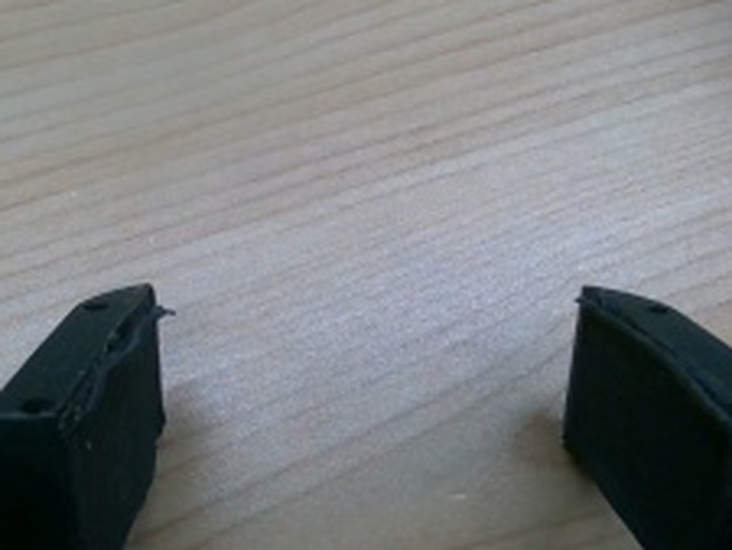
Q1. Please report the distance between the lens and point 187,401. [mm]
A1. approx. 107mm

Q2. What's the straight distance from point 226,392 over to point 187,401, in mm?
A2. approx. 6mm

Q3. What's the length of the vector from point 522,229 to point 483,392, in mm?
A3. approx. 33mm

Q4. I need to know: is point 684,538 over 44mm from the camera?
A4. yes

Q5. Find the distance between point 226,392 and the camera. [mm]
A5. approx. 109mm

